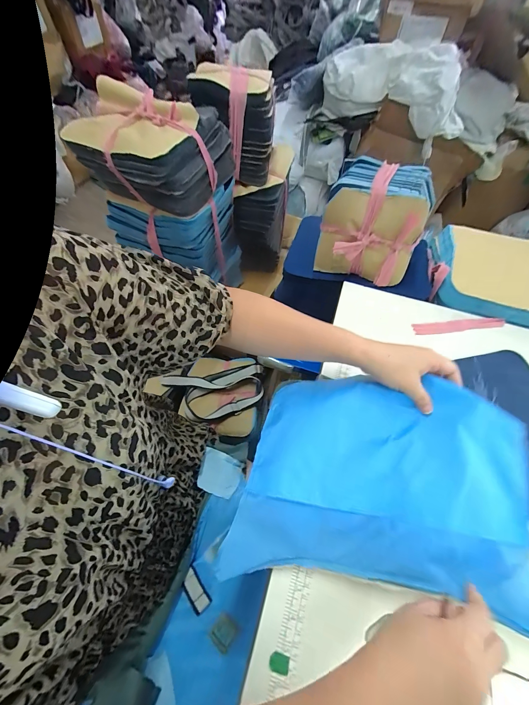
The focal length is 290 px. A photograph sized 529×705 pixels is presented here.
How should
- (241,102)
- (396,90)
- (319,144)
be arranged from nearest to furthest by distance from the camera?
(241,102), (396,90), (319,144)

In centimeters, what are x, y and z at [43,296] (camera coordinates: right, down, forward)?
(-17.1, -4.3, 22.6)

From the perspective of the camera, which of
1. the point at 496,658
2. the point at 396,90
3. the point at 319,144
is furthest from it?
the point at 319,144

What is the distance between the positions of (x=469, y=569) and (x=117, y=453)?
0.383 m

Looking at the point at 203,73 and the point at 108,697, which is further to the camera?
the point at 203,73

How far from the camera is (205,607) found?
0.433 meters

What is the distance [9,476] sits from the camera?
8.08 inches

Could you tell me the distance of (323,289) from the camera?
1.973ft

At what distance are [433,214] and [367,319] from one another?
193.5 cm

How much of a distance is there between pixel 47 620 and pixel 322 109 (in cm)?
214.1

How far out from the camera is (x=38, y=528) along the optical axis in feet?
0.726

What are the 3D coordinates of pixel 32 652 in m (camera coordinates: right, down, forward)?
(-0.159, 0.205, 0.200)

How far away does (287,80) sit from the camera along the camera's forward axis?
1910 mm

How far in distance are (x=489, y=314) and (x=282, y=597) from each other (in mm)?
578

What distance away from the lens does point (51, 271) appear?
229mm

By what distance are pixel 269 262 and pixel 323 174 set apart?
1215 millimetres

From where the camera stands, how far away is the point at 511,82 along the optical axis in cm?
148.2

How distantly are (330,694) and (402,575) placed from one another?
128 millimetres

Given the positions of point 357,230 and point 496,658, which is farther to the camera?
point 357,230

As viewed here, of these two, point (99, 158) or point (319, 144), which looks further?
point (319, 144)

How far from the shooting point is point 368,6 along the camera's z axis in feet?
5.134

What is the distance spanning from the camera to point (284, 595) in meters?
0.321

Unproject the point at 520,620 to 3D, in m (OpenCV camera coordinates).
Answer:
(0.252, 0.264, 0.289)
